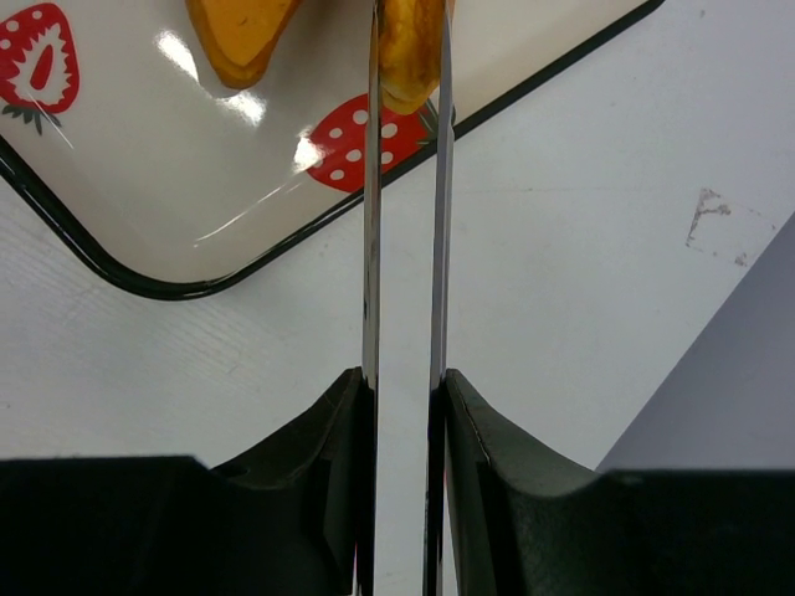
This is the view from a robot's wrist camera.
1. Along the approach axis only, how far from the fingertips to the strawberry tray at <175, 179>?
0.096 m.
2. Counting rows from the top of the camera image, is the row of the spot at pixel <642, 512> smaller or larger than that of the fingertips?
Larger.
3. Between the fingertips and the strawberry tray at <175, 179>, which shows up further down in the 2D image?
The fingertips.
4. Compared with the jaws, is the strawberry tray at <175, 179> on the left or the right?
Left.
